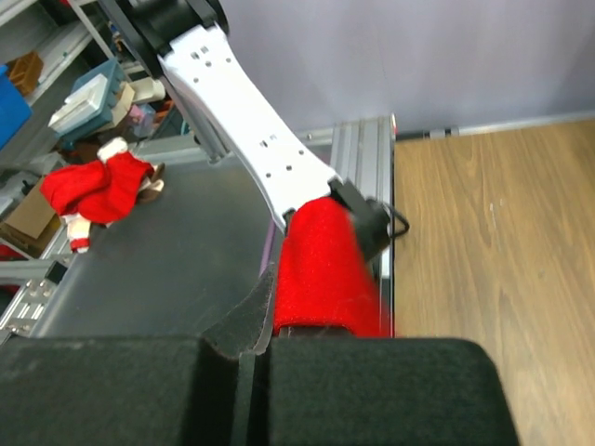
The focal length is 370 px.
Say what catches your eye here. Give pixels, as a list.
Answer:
- sock [325, 269]

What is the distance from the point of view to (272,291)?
0.11 metres

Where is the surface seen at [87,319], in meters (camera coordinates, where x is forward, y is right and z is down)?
(0.509, -0.299, 0.133)

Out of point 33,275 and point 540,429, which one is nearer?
point 540,429

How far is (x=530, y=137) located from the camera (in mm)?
467

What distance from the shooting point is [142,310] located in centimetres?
48.6

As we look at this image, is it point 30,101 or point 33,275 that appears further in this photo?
point 30,101

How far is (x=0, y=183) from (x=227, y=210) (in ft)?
5.47

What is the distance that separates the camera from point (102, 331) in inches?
19.12

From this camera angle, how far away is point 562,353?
0.31 meters

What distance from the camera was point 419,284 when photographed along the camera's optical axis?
1.289 ft

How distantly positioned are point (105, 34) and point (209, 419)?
8.554 feet

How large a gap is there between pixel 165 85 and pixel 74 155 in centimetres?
197.6

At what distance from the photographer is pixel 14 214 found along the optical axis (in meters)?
1.57

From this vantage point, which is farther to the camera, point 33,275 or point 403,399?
point 33,275

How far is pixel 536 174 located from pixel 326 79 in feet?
1.00

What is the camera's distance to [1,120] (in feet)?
4.57

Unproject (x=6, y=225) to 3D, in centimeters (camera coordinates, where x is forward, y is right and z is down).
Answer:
(155.2, -126.2, 0.2)
